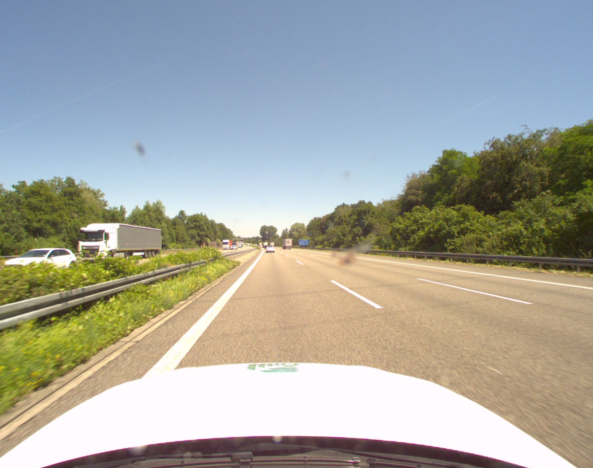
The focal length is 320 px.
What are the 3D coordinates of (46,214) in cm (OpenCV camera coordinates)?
(-3775, -283, 4475)

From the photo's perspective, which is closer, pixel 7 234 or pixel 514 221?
pixel 514 221

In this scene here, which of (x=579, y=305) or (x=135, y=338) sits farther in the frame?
(x=579, y=305)

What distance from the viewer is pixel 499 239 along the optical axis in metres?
24.3

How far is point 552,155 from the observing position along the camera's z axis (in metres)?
37.7

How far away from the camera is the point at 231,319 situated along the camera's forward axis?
637cm

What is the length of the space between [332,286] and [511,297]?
5123 millimetres

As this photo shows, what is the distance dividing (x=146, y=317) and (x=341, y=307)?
4356mm

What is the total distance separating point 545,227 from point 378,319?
67.7ft

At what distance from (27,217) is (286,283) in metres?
41.5

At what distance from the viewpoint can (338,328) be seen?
5.77 metres

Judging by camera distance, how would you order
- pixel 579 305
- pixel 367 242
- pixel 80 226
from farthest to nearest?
pixel 367 242, pixel 80 226, pixel 579 305

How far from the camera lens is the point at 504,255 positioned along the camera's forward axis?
23131 millimetres

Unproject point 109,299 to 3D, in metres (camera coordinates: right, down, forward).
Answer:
(-4.48, 1.55, 7.19)

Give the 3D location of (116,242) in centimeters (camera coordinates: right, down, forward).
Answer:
(-1862, 88, 3115)

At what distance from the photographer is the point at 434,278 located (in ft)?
46.2

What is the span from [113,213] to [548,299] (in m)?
63.6

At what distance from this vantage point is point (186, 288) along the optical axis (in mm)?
9246

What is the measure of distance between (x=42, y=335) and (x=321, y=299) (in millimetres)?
6445

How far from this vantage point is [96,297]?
20.1ft

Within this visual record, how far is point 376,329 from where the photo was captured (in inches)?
228

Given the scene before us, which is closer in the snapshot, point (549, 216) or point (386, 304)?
point (386, 304)

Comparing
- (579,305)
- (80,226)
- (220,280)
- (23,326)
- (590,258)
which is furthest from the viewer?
(80,226)
